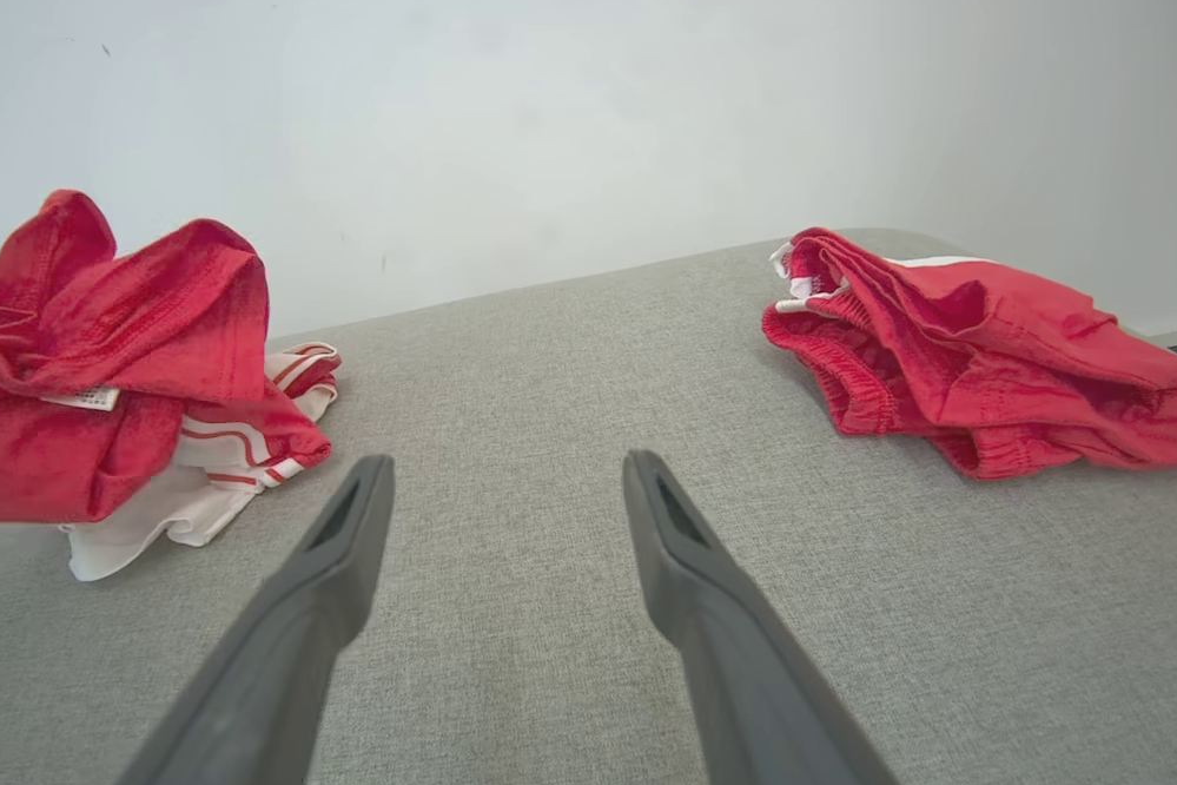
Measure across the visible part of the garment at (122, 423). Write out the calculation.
True size ~ 14.1 cm
Edge pixels: (61, 529), (235, 231)
Size in the image = sqrt((235 - 61)**2 + (529 - 231)**2) = 345 px
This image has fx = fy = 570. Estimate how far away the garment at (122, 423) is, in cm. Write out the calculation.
Depth = focal length * true size / size in the image = 570 * 14.1 / 345 = 23.3 cm
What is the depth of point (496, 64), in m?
0.516
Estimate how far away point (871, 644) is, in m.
0.183
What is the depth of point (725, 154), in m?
0.565
